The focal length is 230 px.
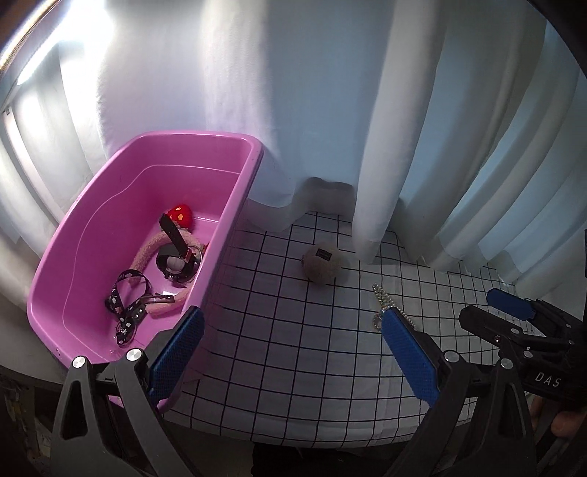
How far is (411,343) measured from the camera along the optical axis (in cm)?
7.5

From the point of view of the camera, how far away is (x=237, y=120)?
0.276m

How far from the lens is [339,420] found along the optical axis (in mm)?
264

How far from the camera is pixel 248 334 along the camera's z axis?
325 mm

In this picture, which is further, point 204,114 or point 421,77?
point 204,114

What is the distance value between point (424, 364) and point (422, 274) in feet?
1.404

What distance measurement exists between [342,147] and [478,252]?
40.2 cm

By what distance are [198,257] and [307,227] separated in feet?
0.721

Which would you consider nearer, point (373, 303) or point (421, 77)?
point (421, 77)

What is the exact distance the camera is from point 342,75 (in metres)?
0.247

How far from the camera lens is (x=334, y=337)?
1.112 ft

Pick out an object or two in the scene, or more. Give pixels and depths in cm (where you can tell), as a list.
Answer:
- beige fuzzy ball [322,262]: 36.4 cm
- black printed strap [127,305]: 30.6 cm
- white grid-patterned cloth [294,330]: 33.9 cm
- black watch [176,257]: 32.3 cm
- pearl chain [383,303]
- pink plastic tub [235,206]: 21.9 cm

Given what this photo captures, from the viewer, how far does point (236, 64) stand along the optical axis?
0.195m

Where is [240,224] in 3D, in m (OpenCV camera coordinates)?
(-0.083, -0.031, 0.335)

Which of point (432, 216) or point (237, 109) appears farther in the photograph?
point (432, 216)

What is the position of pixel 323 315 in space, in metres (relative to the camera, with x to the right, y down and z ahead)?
(0.047, 0.115, 0.358)

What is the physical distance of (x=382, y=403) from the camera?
281 mm

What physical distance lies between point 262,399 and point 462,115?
19.91 inches
